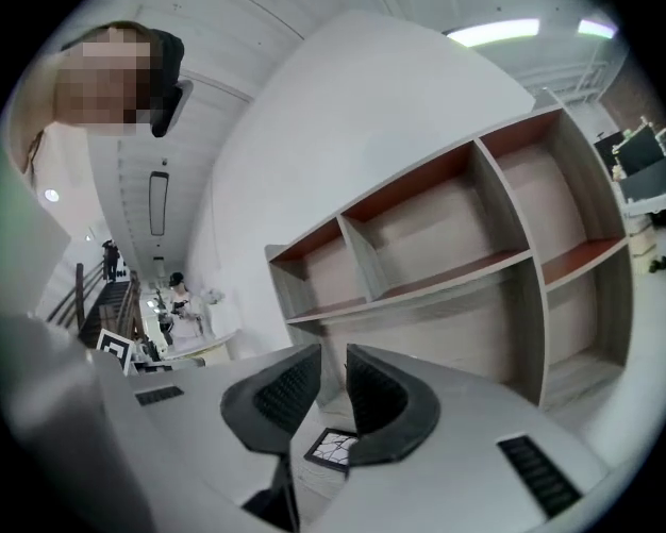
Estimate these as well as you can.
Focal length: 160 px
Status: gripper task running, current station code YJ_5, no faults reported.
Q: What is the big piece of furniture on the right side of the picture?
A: It is a wooden shelf unit with several open compartments.
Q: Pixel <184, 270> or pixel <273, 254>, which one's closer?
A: Pixel <273, 254>
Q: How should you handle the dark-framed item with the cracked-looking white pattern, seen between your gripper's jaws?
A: Grip it gently by its dark frame and avoid pressing on the patterned middle.
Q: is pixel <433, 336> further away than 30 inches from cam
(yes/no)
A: No
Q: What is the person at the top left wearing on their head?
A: The person is wearing a dark cap.
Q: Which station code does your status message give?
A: The station code is YJ_5.
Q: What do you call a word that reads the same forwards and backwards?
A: A palindrome
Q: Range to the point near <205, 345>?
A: About 23.5 inches
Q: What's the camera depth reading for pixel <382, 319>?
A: About 18.1 inches
